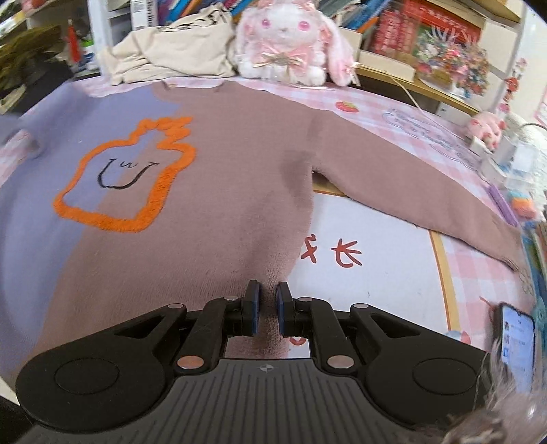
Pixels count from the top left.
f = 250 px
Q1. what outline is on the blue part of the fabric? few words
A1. a thick, wavy orange outline

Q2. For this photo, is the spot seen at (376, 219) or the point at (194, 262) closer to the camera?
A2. the point at (194, 262)

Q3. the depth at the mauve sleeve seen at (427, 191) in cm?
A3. about 24.3 cm

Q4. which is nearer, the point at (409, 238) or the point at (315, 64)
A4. the point at (409, 238)

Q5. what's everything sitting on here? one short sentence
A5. Things are on a table covered with a white and pink patterned cloth.

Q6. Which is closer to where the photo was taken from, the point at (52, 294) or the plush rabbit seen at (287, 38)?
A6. the point at (52, 294)

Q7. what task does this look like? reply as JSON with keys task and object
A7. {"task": "spreading out or folding", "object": "garment"}

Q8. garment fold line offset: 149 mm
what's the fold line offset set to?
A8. 149 mm

